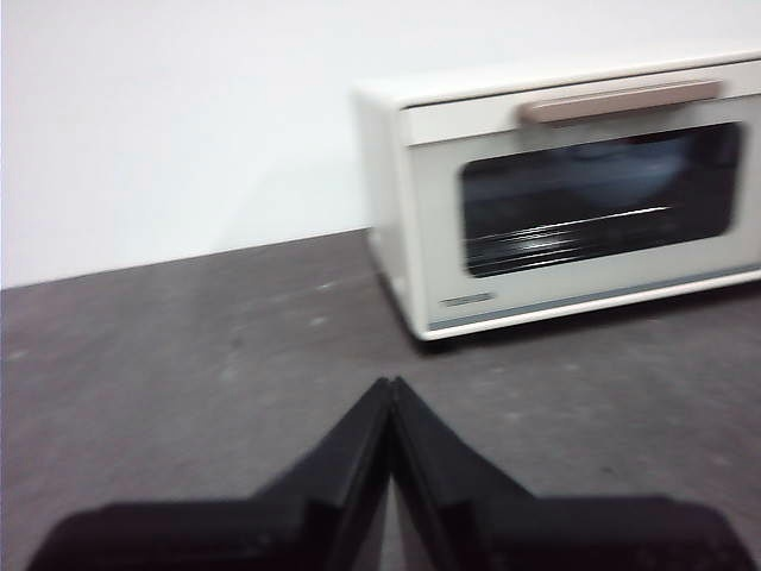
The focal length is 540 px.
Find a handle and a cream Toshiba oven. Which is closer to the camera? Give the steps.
Handle: at (656, 95), depth ≈ 34.8 cm
Cream Toshiba oven: at (601, 223), depth ≈ 40.9 cm
Comparison: 34.8 < 40.9
Answer: handle
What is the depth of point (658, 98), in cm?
34.9
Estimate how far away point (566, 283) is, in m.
0.424
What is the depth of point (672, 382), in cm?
38.1
